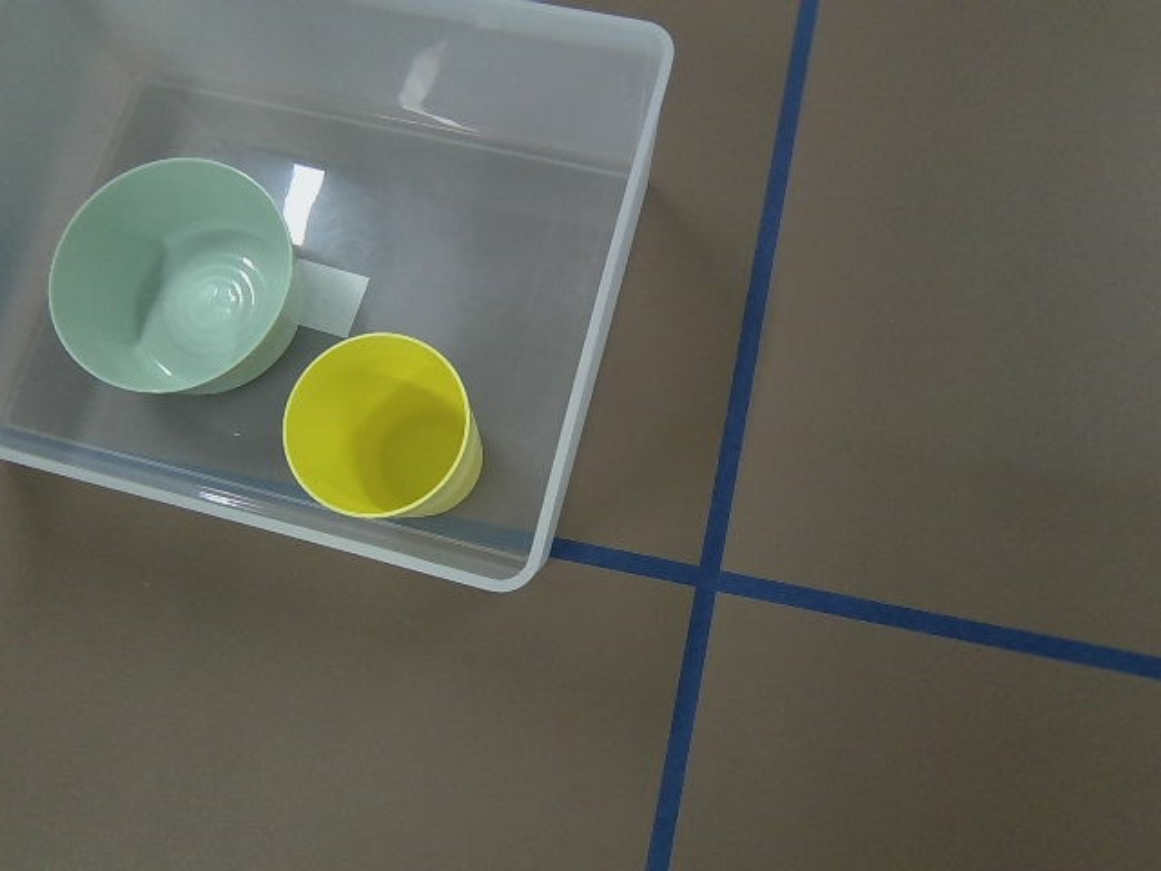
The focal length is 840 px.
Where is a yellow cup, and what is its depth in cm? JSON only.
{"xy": [381, 436], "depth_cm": 42.2}
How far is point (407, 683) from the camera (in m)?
0.40
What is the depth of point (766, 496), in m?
0.41
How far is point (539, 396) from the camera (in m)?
0.43
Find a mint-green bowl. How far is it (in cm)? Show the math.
Pixel: (171, 280)
Opposite edges: (175, 158), (175, 391)
Apparent size = 391 - 158 = 233 px
Actual size ≈ 11.6 cm
Depth = focal length × actual size / apparent size = 840 × 11.6 / 233 = 41.8 cm
